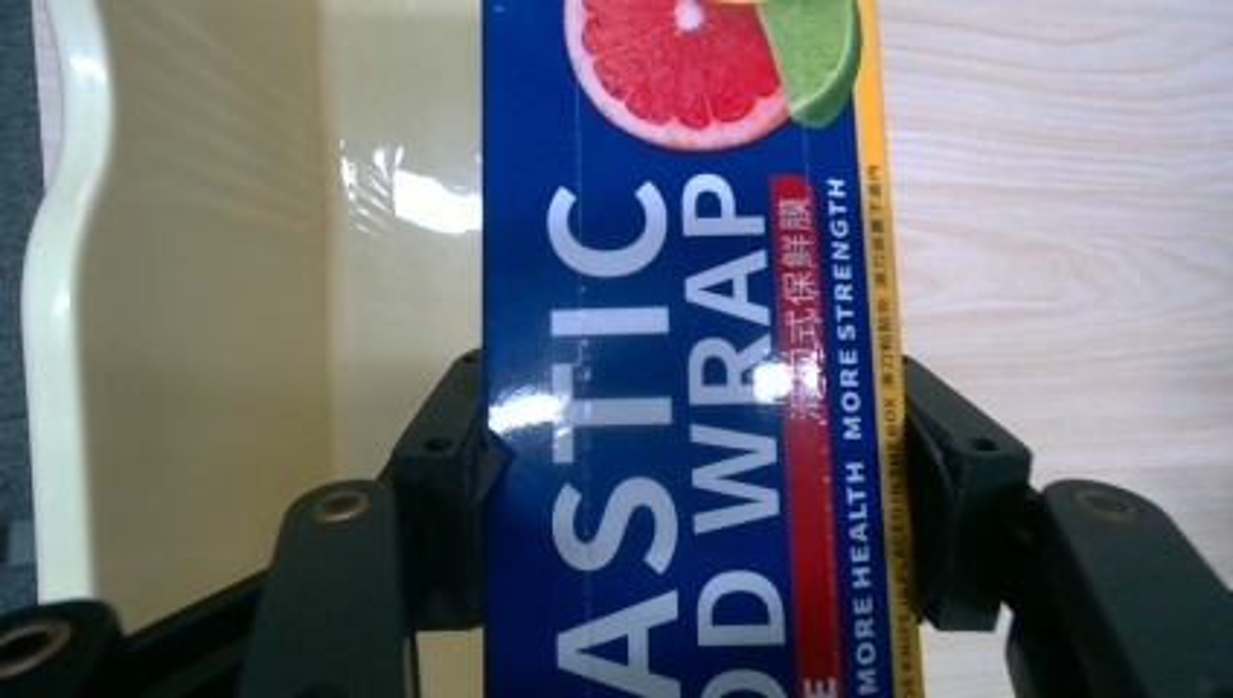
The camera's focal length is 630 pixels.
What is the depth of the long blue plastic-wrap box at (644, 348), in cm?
8.3
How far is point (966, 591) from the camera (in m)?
0.07
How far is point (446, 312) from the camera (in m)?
0.29
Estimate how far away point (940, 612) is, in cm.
7.6
